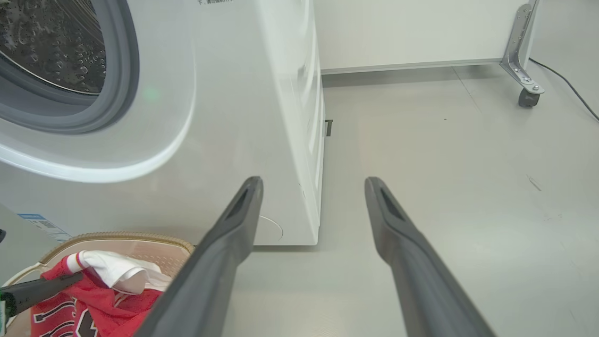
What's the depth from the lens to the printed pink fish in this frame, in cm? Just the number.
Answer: Printed pink fish not found
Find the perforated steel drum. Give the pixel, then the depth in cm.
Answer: 33,28, 44.8 cm
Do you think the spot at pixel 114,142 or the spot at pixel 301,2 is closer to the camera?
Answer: spot at pixel 114,142
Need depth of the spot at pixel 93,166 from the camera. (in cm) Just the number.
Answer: 35.5
